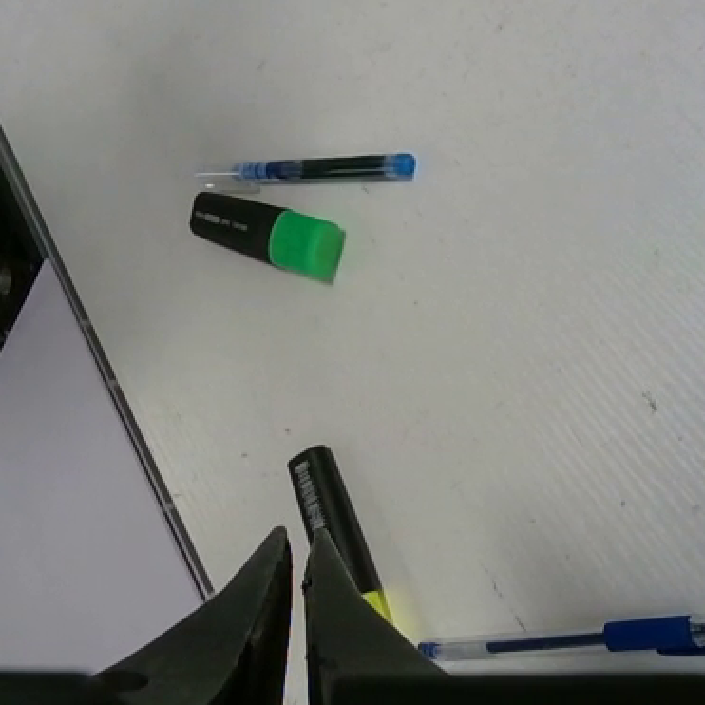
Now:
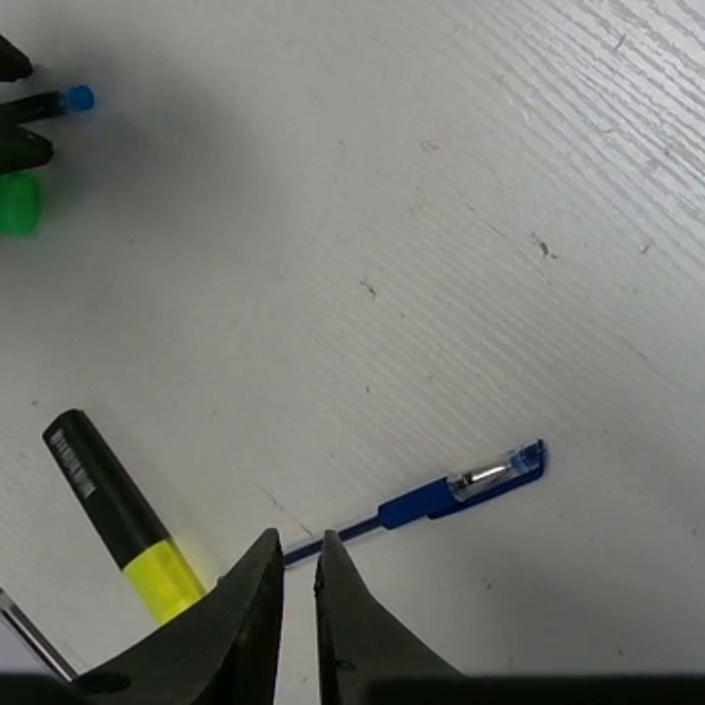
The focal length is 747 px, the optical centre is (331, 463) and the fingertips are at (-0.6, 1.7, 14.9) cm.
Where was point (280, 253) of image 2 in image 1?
[563, 347]
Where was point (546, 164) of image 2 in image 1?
out of view
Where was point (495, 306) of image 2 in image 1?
out of view
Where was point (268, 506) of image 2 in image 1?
[487, 589]
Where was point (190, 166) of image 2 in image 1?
[491, 246]
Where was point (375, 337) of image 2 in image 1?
[644, 452]
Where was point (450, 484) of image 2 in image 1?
[692, 624]
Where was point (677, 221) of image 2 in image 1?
out of view
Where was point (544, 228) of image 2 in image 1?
out of view
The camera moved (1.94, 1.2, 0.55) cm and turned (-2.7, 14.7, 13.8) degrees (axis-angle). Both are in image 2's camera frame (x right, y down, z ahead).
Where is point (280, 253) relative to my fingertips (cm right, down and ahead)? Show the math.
Match in image 1: (563, 347)
Lens distortion: small
Without the rotation = (563, 347) rotated by (2.7, -14.7, -13.8) degrees = (330, 288)
Shift in x = 330 - 280 = 50 px
Pixels from centre = 330 - 331 = -1 px
Depth = (focal length * move right - pixels from centre * move ahead) / shift = (747 * 1.94 - (-1) * 0.55) / 50 = (1449.18 - (-0.55)) / 50 = 1449.73 / 50 = 29.0 cm
Right of the camera = (x - centre x) * depth / focal length = (280 - 331) * 29.0 / 747 = -2.0 cm
Down from the camera = (y - centre y) * depth / focal length = (253 - 463) * 29.0 / 747 = -8.2 cm
From the fingertips = (right, down, depth) - fingertips = (-2.0, -8.2, 29.0) - (-0.6, 1.7, 14.9) = (-1.4, -9.9, 14.1) cm
Is that point where the fingertips would close? no
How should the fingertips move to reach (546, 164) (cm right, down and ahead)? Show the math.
Match in image 1: out of view, so can't triangulate
Depth ~ 23.5 cm
Right of the camera = (x - centre x) * depth / focal length = (546 - 331) * 23.5 / 747 = 6.8 cm
Down from the camera = (y - centre y) * depth / focal length = (164 - 463) * 23.5 / 747 = -9.4 cm
From the fingertips = (right, down, depth) - fingertips = (6.8, -9.4, 23.5) - (-0.6, 1.7, 14.9) = (7.4, -11.1, 8.6) cm
Is that point where the fingertips would close? no
